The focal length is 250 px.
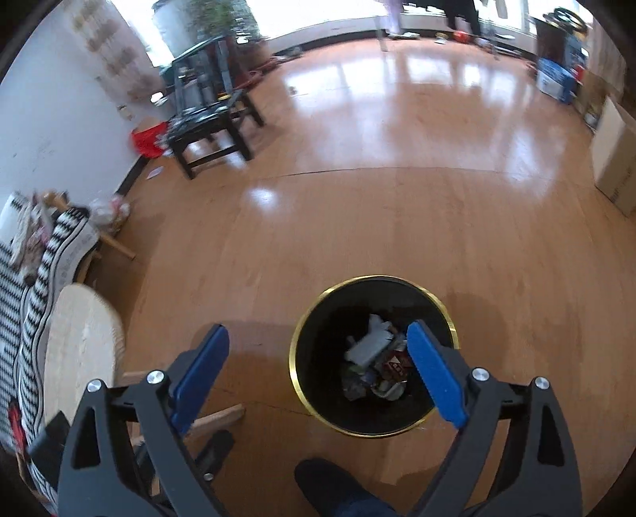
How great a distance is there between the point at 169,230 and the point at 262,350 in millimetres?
781

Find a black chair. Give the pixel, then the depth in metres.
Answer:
(210, 127), 0.919 metres

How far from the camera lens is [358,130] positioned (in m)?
0.945

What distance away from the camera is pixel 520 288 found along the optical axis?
49.4cm

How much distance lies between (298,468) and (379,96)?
157.0 centimetres

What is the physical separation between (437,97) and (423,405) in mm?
1348

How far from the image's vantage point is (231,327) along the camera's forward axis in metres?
0.678

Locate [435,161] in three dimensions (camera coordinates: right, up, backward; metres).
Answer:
(0.421, 0.361, -0.761)

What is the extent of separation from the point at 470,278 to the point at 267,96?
1696 mm

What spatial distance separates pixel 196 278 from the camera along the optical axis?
0.807 meters

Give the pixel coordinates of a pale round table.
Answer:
[80,341]

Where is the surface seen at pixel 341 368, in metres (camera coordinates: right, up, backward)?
(0.049, -0.240, -0.504)

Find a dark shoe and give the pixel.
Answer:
(338,489)

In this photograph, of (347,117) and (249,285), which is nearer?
(249,285)

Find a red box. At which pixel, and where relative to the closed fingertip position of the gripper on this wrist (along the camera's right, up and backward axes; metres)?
[397, 364], offset (0.165, -0.183, -0.336)

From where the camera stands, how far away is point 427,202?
0.693m

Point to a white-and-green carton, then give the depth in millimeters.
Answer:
(367,344), 483 millimeters

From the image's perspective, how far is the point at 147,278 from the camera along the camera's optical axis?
0.902 metres

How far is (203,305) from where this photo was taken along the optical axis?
0.744 m

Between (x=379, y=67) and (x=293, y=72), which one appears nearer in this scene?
(x=379, y=67)

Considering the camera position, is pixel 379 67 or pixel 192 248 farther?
pixel 379 67

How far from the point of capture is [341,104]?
1097 millimetres

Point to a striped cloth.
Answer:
(43, 271)
